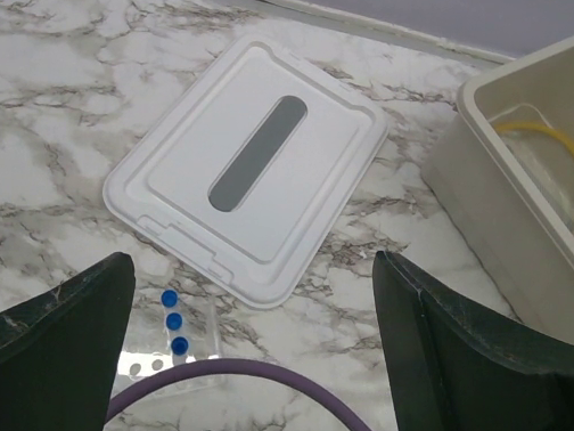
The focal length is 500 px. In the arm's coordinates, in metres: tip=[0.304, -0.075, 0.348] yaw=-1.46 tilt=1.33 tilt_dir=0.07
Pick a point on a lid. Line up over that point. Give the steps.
Lid: pixel (230, 186)
Where the gripper would land: (193, 383)
Offset right in the image: about 0.022 m
Offset up in the image: about 0.191 m
Image right, in the arm's axes = (cos(yaw), sin(yaw)) = (cos(-1.46), sin(-1.46)) = (0.111, -0.994)
Image up, in the arm's axes = (-sin(yaw), cos(yaw)) = (0.994, 0.111)
Move = offset right * image right + offset up * image up = 0.022 * (0.111, -0.994) + 0.191 * (0.994, 0.111) = (0.192, -0.001) m
Target = tip + move = (0.304, -0.075) + (0.192, -0.001) = (0.496, -0.076) m
Length of the move = sqrt(0.192^2 + (-0.001)^2) = 0.192 m
Lined up before moving (within 0.02 m)? 0.192 >= 0.02, so no
